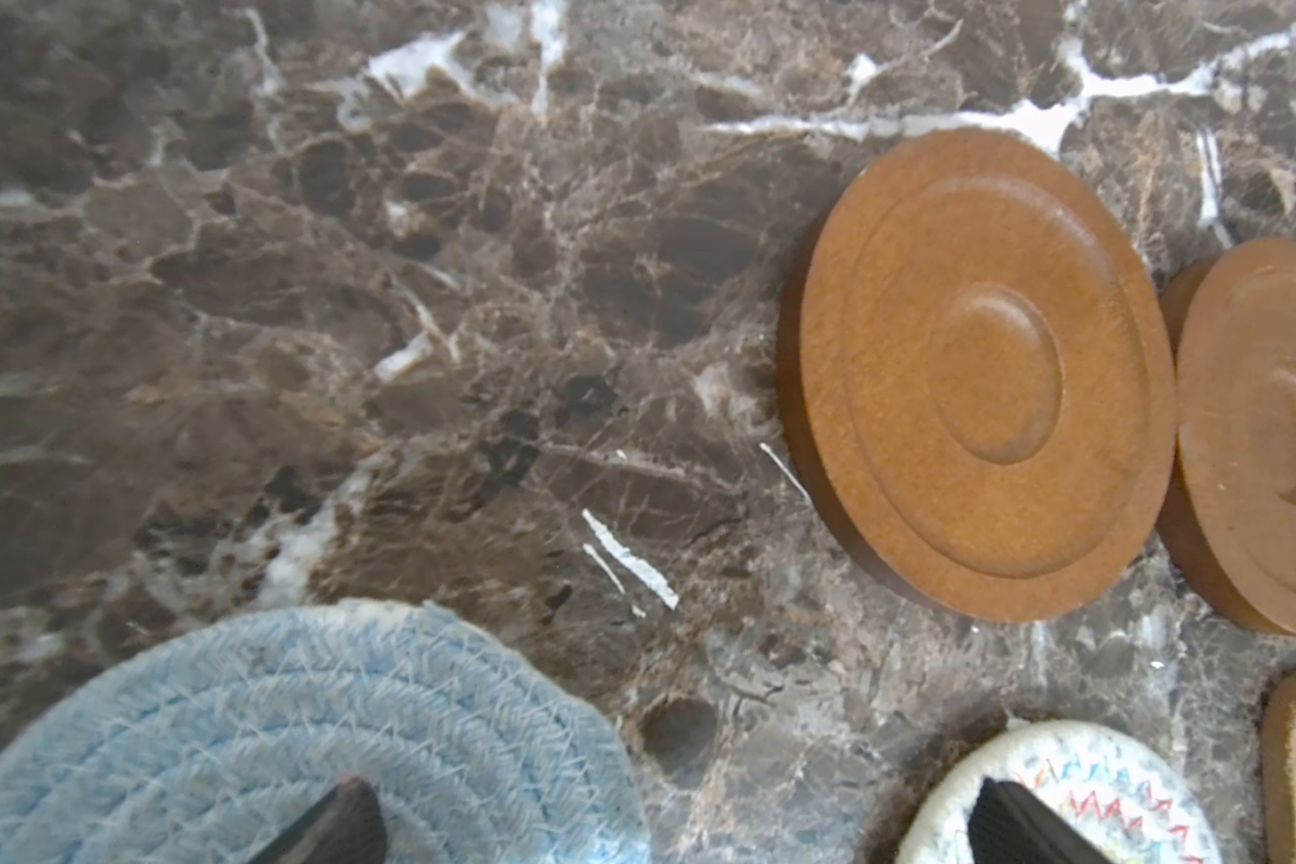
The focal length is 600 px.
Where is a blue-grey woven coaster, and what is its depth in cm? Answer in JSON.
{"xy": [138, 794], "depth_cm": 8.9}
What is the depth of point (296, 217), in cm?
10.8
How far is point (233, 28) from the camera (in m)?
0.108
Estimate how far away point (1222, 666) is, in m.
0.168
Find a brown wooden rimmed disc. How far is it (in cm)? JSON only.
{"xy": [974, 363], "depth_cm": 14.4}
